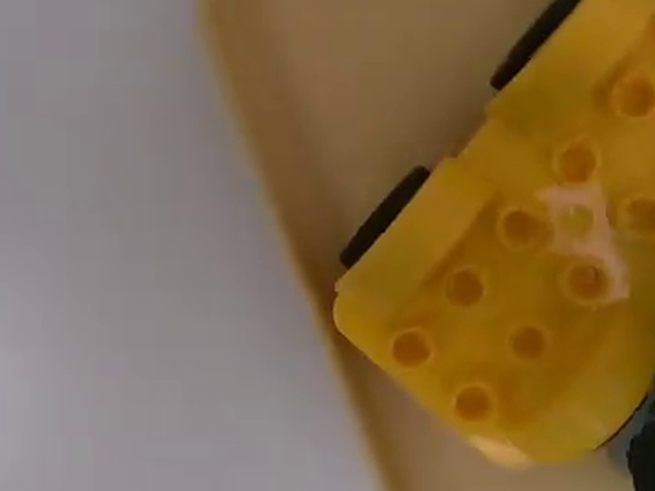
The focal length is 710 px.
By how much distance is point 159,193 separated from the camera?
174 mm

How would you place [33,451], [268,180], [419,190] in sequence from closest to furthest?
[419,190]
[268,180]
[33,451]

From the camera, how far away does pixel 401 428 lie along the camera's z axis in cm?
17.3

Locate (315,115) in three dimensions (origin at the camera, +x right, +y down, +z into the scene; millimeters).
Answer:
(-3, -31, 166)

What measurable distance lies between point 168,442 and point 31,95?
0.094 meters

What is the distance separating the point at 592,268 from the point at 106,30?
0.407ft

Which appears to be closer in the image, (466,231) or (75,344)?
(466,231)

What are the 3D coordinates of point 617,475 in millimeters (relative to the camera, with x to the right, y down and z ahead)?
(66, 52, 171)

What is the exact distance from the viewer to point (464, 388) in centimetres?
14.4

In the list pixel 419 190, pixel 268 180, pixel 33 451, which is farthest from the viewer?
pixel 33 451

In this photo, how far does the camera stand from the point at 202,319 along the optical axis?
0.177m

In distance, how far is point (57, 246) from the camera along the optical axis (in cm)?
17.8

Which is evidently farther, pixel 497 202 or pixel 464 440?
pixel 464 440

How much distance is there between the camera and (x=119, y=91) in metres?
0.171

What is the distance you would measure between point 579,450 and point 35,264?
133mm

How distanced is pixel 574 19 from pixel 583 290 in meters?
0.052

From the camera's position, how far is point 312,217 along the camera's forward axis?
167mm

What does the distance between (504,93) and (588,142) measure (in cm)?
1.8

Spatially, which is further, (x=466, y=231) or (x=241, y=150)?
(x=241, y=150)

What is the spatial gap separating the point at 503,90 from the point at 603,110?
0.019 m

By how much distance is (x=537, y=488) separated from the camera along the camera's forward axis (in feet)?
0.567

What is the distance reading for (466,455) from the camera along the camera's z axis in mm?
173

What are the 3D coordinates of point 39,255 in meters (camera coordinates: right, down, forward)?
(-0.074, 0.003, 0.179)
